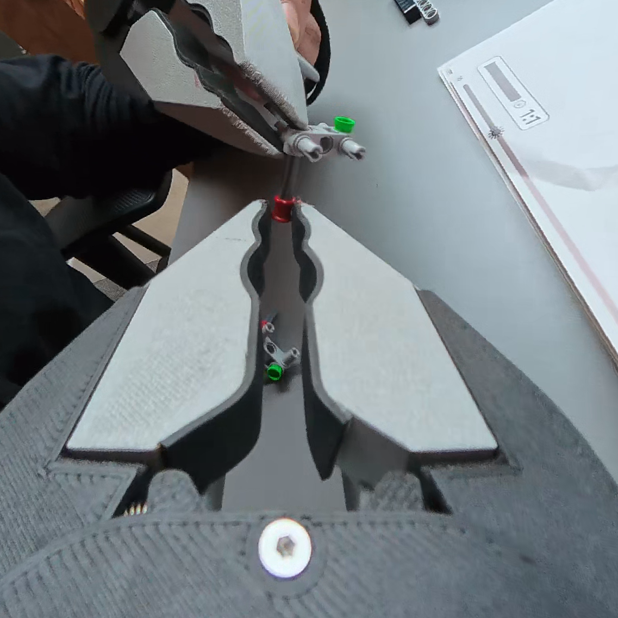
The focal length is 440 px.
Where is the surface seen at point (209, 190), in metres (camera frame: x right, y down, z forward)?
(-0.074, -0.091, 0.311)

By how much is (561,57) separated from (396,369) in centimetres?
18.9

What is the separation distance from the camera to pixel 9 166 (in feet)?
1.13

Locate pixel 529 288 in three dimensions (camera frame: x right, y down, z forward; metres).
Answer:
(0.079, -0.010, 0.164)

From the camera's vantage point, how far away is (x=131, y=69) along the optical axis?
0.541ft

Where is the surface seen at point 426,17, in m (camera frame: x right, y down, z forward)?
(0.070, -0.175, 0.242)

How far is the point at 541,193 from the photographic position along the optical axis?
0.17 m

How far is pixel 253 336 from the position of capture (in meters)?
0.09

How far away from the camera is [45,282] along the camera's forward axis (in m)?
0.31

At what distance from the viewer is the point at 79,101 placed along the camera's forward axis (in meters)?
0.37

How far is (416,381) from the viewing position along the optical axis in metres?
0.08

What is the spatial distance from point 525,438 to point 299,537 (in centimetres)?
3.8

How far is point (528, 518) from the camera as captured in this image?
63mm

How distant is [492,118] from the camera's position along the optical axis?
19.3 centimetres
